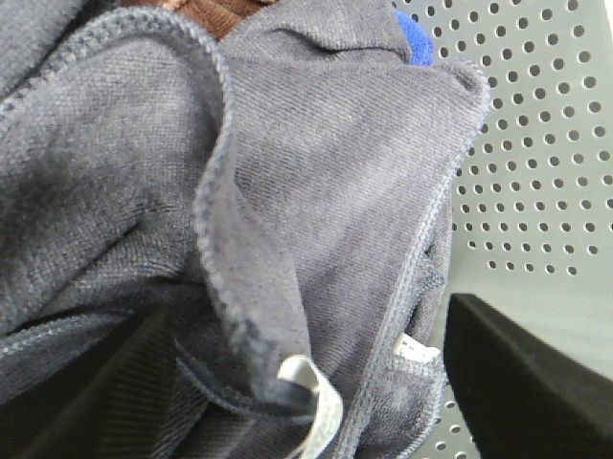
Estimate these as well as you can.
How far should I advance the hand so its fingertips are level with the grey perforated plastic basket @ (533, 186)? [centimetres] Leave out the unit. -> 11.1
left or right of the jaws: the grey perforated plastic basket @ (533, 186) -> right
